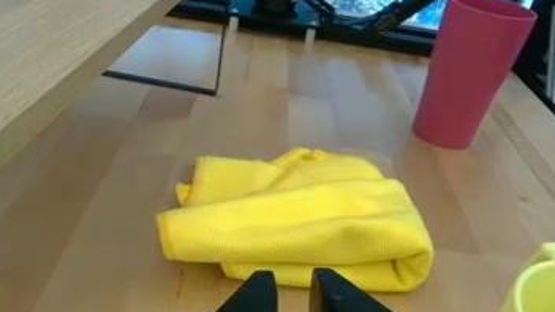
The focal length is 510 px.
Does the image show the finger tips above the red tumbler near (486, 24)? no
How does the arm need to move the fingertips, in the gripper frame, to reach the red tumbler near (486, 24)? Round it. 19 cm right, 5 cm up and 36 cm forward
